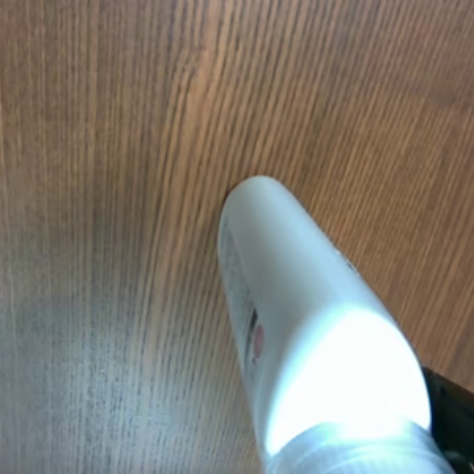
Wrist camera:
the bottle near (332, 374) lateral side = Right.
